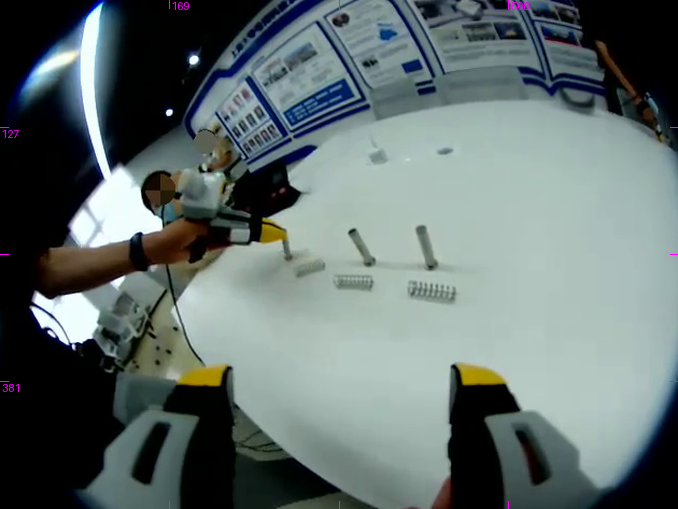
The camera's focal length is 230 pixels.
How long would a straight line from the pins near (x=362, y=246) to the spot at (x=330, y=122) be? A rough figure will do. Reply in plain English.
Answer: ~254cm
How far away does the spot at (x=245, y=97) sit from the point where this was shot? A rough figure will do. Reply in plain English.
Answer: The depth is 236cm.
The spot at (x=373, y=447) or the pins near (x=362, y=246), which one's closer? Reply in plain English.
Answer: the spot at (x=373, y=447)
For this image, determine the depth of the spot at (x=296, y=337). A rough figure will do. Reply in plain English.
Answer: Somewhere near 27cm.
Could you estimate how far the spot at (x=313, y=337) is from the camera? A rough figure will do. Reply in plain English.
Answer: It's roughly 26cm from the lens.
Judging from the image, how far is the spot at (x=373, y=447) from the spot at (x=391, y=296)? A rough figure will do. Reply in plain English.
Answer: They're about 16cm apart.
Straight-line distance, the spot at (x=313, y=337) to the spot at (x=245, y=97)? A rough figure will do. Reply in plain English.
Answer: Roughly 335cm in a straight line.
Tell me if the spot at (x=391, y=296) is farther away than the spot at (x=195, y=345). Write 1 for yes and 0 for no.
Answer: 0
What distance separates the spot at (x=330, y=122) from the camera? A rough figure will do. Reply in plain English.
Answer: Roughly 231cm.
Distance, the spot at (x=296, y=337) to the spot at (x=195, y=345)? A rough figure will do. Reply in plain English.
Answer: roughly 27cm
